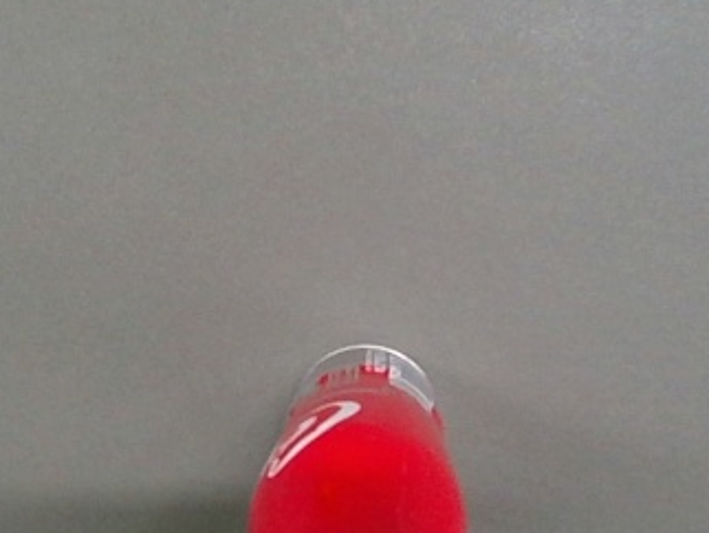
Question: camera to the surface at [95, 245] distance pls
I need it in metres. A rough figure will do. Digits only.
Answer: 0.30

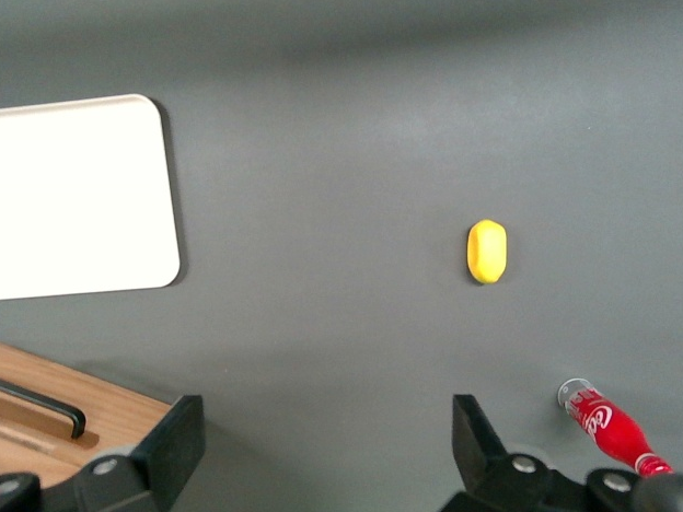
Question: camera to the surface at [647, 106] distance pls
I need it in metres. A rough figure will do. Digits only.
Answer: 0.55

